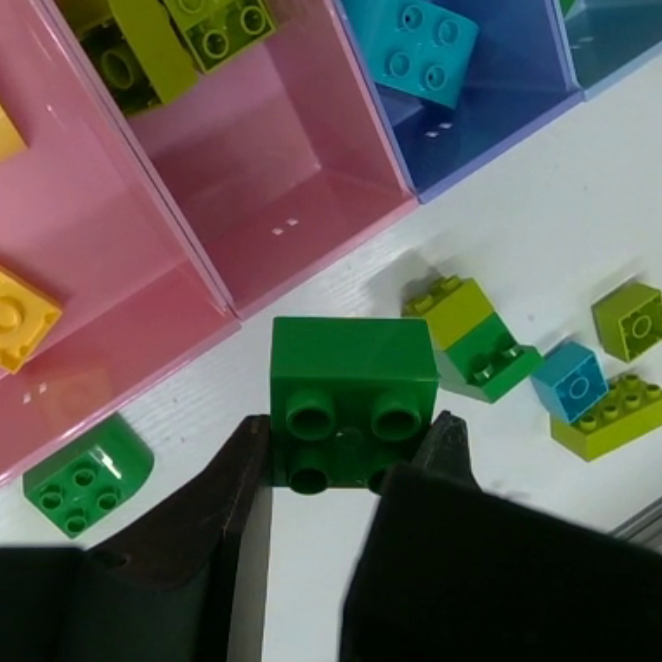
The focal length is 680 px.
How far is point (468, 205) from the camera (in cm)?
33.1
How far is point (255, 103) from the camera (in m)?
0.272
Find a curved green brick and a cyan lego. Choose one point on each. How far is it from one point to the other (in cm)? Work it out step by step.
Curved green brick: pixel (629, 318), depth ≈ 37.9 cm
Cyan lego: pixel (571, 383), depth ≈ 37.5 cm
Gap in the image plane ≈ 5.1 cm
Depth gap = 37.9 - 37.5 = 0.4 cm
Total distance = √(gap in the image plane² + depth gap²) = √(5.1² + 0.4²) = 5.1 cm
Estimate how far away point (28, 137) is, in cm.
24.5
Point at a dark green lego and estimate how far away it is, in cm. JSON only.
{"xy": [352, 380], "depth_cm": 12.8}
